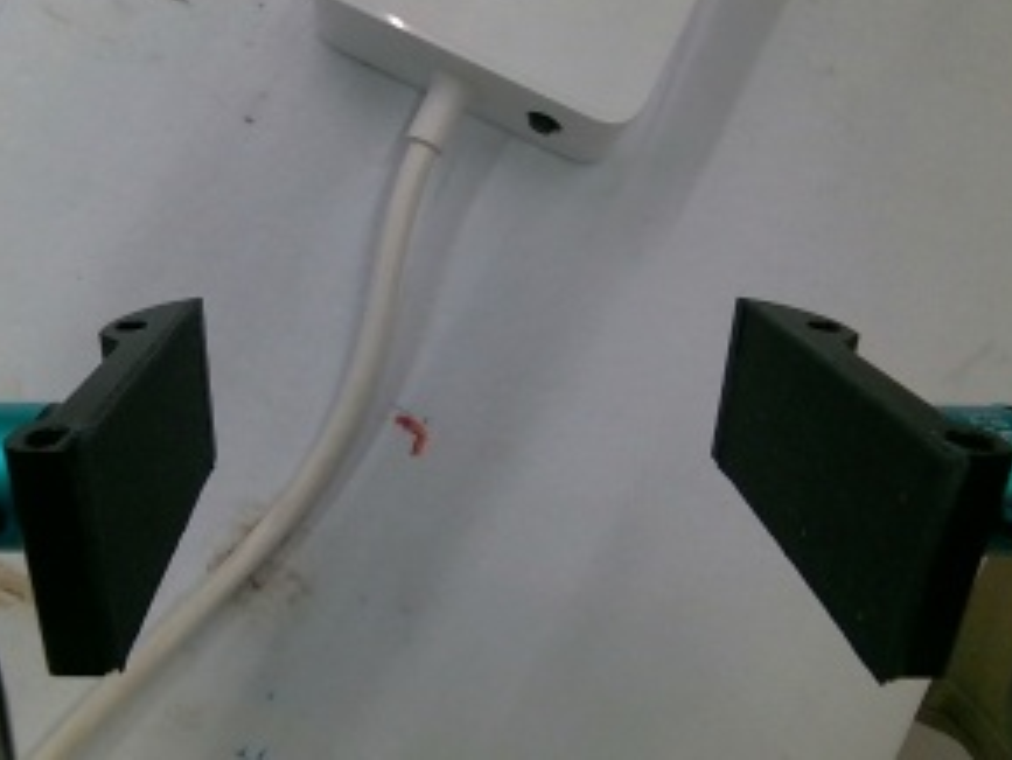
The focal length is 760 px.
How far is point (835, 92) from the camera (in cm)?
20.0
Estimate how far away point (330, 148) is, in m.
0.202
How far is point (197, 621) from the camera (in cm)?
19.4
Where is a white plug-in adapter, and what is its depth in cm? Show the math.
Location: (530, 5)
Endpoints: (327, 40), (674, 40)
Apparent size = 674 − 327 = 347 px
Real size ≈ 8.5 cm
Distance = focal length × real size ÷ apparent size = 760 × 8.5 ÷ 347 = 18.6 cm
